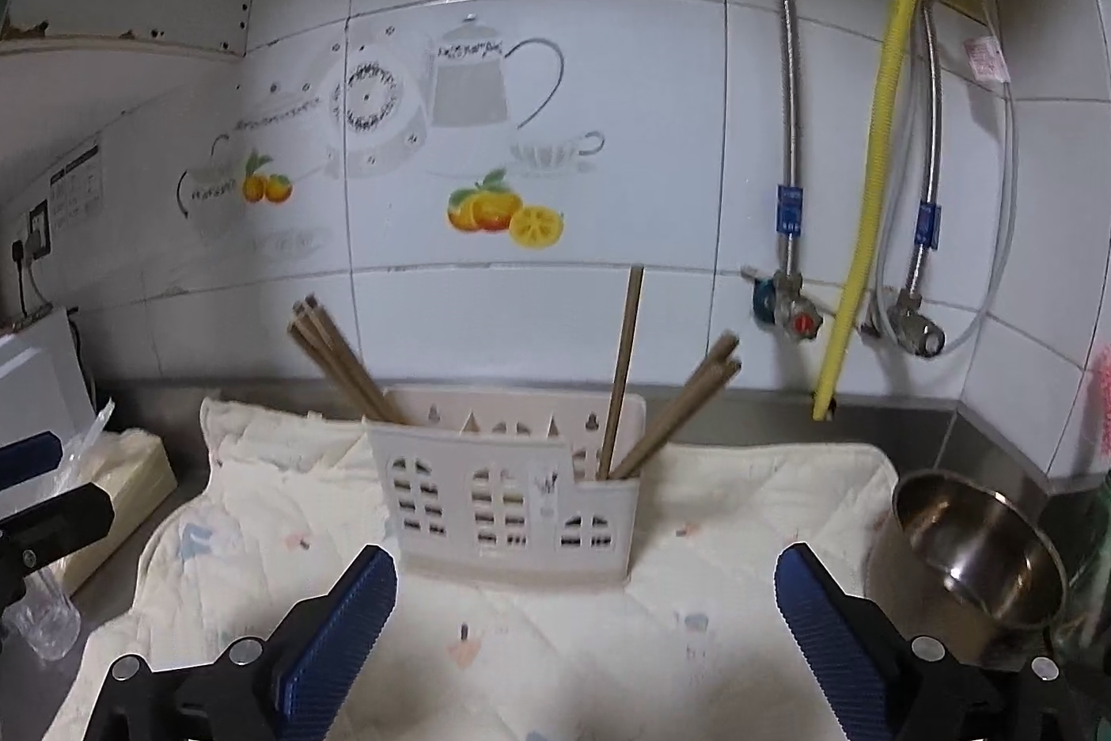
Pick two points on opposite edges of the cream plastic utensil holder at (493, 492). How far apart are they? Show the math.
Physical size: about 15.0 cm
Opposite edges: (499, 581), (507, 390)
Size in pixels = sqrt((507 - 499)^2 + (581 - 390)^2) = 191 px
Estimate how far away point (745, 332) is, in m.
0.427
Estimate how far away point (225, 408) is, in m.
0.419
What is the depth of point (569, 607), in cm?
35.4
